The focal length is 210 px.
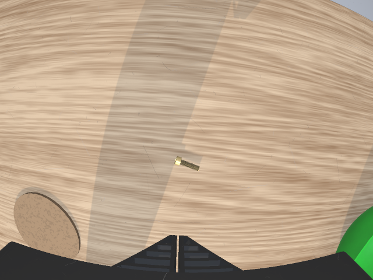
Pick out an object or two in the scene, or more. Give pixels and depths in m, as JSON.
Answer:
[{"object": "coaster", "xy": [46, 225], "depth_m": 0.196}, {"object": "bolt", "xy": [185, 163], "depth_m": 0.184}]

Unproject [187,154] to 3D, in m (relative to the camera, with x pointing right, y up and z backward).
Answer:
(0.001, -0.013, -0.189)

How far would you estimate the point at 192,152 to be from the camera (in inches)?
7.41

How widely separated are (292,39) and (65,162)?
25.6 centimetres

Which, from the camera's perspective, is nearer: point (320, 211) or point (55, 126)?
point (55, 126)

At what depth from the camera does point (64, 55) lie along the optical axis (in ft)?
0.557

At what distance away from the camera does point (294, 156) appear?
0.191 metres

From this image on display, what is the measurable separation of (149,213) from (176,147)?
0.072 metres

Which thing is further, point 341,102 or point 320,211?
point 320,211

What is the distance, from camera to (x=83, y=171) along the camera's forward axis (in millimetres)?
190

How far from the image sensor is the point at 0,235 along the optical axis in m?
0.205

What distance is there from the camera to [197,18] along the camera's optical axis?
16.8 cm

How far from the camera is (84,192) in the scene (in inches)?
7.61

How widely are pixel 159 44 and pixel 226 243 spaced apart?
0.688 ft

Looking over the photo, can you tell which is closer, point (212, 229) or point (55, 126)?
point (55, 126)

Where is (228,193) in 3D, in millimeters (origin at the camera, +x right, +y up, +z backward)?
(41, -52, -196)

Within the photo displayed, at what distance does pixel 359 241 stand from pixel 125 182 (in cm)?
25.5

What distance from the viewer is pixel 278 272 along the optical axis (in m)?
0.052
